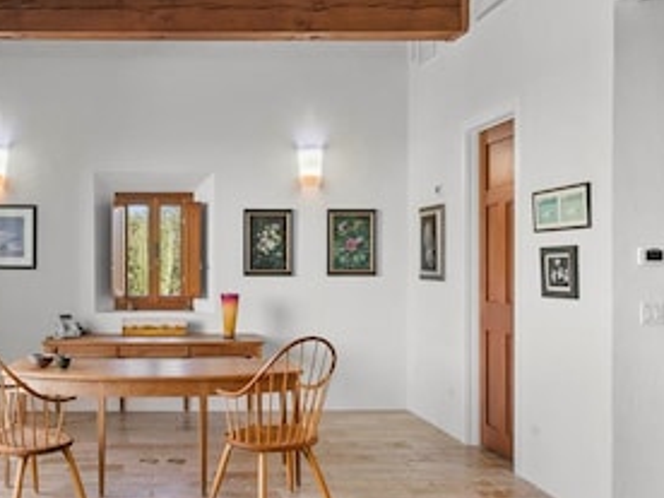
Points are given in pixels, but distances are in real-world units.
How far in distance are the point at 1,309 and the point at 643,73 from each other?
4918 millimetres

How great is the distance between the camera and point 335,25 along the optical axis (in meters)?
4.99

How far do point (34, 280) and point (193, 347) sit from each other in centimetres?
159

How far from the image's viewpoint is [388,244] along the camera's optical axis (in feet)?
21.1

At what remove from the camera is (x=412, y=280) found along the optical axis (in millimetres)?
6429

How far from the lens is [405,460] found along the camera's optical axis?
486 centimetres

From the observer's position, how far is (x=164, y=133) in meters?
5.99

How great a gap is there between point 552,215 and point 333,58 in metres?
2.79

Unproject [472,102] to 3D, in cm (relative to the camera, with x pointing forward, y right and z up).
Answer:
(535, 94, 105)

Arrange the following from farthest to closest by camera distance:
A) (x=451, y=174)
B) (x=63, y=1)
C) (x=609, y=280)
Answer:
(x=451, y=174), (x=63, y=1), (x=609, y=280)

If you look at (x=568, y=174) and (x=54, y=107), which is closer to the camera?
(x=568, y=174)

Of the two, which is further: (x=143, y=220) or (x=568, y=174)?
(x=143, y=220)

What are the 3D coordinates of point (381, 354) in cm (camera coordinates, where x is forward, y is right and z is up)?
(639, 38, -94)

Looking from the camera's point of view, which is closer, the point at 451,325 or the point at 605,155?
the point at 605,155

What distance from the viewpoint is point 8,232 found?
18.6ft

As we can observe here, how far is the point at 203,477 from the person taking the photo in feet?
13.3

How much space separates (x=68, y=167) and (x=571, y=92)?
3.91 meters

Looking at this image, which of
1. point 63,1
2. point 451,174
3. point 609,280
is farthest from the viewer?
point 451,174

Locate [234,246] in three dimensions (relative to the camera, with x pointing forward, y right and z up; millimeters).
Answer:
(6119, -893, 21)

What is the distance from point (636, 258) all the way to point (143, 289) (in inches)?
152

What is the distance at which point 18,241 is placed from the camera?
5.68 metres

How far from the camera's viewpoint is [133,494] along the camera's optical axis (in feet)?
12.5

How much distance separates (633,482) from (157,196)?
164 inches
